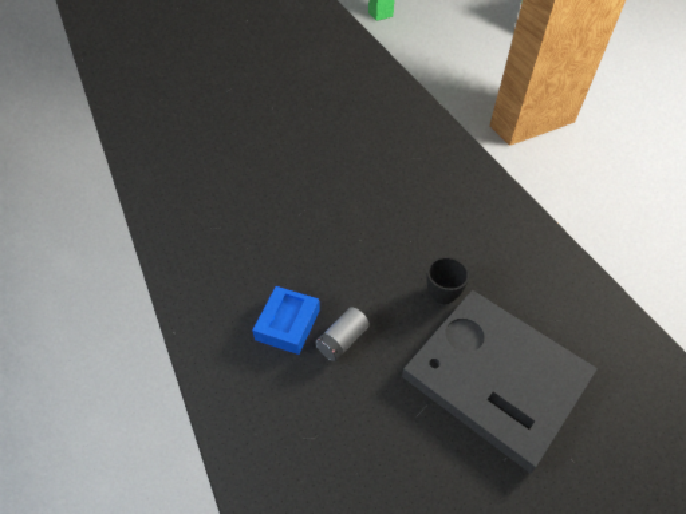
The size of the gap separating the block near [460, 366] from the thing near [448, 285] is 0.007 m.
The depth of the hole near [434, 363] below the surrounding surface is 0.008 m.
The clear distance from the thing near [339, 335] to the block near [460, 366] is 0.067 m.
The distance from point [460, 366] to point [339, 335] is 0.142 m.
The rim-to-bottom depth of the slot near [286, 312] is 0.006 m.
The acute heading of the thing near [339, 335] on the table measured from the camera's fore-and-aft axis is 41°.
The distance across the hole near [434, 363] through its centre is 0.013 m.
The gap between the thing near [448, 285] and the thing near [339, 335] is 0.089 m.
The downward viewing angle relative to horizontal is 52°.
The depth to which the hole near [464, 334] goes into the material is 0.005 m.
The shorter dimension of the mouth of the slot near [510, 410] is 0.013 m.
